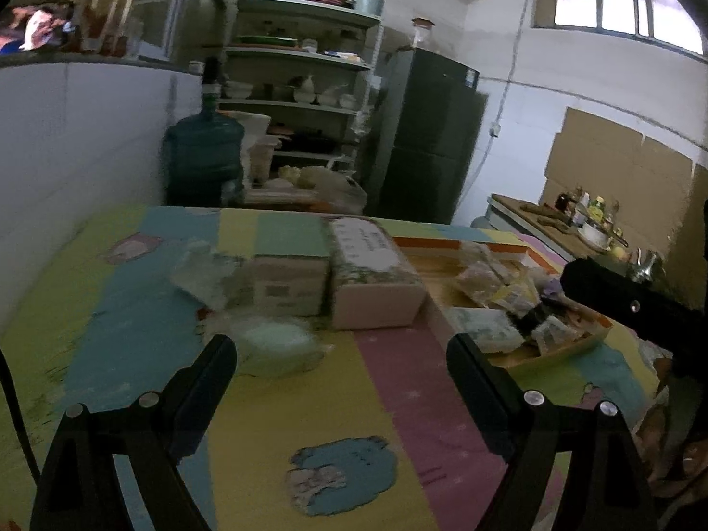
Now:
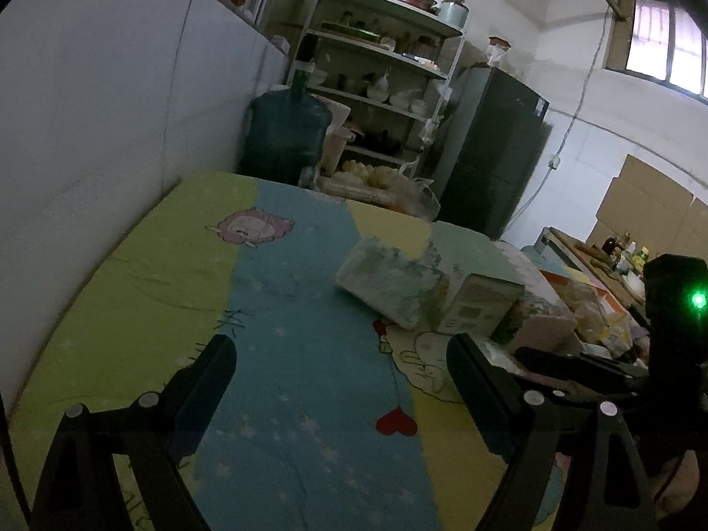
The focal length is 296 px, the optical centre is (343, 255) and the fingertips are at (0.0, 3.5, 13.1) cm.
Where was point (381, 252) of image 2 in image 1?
[198, 250]
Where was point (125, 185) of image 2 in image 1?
[39, 235]
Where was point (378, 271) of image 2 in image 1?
[196, 266]
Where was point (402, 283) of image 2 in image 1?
[211, 273]
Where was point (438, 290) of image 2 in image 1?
[242, 275]
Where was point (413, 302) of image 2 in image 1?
[219, 289]
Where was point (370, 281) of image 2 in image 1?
[191, 276]
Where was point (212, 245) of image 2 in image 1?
[99, 269]
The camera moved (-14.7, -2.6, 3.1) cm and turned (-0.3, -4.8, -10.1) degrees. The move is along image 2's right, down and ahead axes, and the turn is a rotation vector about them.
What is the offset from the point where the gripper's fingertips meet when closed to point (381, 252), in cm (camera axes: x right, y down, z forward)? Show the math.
In image 1: (198, 250)
Lens distortion: too large to triangulate
Estimated depth ≈ 24.1 cm
Right of the camera = (x - centre x) × depth / focal length = (381 - 343) × 24.1 / 296 = 3.1 cm
Down from the camera = (y - centre y) × depth / focal length = (252 - 255) × 24.1 / 296 = -0.2 cm
From the fingertips = (right, down, depth) - fingertips = (3.1, -0.2, 24.1) - (0.0, 3.5, 13.1) = (3.1, -3.7, 11.0) cm
Between the fingers? no
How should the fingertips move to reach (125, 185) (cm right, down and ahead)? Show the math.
In image 1: (39, 235)
Lens distortion: too large to triangulate
Estimated depth ≈ 22.7 cm
Right of the camera ≈ -21.5 cm
Down from the camera ≈ -6.9 cm
From the fingertips = (right, down, depth) - fingertips = (-21.5, -6.9, 22.7) - (0.0, 3.5, 13.1) = (-21.5, -10.4, 9.6) cm
Between the fingers? no
